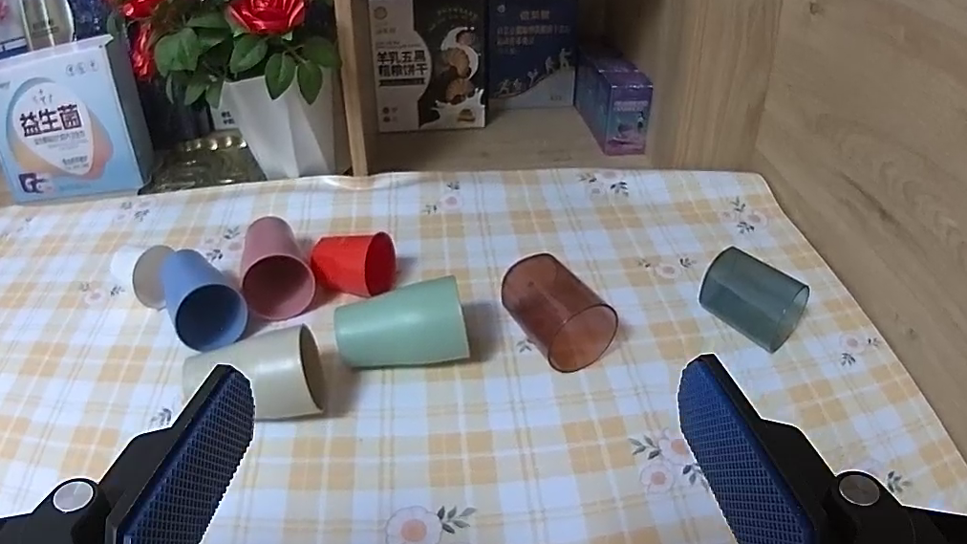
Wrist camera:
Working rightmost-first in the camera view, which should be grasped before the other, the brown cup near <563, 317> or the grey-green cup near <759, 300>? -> The grey-green cup.
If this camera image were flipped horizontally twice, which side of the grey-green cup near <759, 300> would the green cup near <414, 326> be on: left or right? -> Left.
